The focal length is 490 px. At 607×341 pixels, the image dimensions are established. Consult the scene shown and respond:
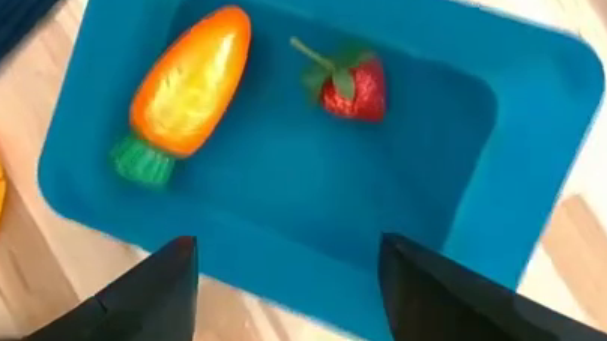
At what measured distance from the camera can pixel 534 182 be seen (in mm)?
194

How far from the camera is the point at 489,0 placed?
0.773 ft

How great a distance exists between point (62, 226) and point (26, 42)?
10.2cm

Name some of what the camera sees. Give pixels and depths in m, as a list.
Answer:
- small strawberry (352, 90): 0.210 m
- carrot (187, 84): 0.202 m

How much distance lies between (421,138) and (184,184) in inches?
4.77

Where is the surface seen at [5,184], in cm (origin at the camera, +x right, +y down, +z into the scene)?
(-16.4, 0.7, 25.1)

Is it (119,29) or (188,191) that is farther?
(188,191)

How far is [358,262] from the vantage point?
250 millimetres

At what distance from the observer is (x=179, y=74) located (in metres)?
0.202

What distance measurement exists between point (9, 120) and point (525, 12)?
26.7cm

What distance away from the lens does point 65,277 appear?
259mm

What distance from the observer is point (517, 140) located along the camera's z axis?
22.2 cm

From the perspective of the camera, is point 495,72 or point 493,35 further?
point 495,72

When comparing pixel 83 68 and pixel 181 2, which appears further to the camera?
pixel 181 2

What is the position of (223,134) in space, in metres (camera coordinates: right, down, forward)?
(-0.042, -0.018, 0.247)

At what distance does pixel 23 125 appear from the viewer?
25.2cm

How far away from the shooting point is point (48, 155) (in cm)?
18.5

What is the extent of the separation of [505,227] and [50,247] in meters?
0.228
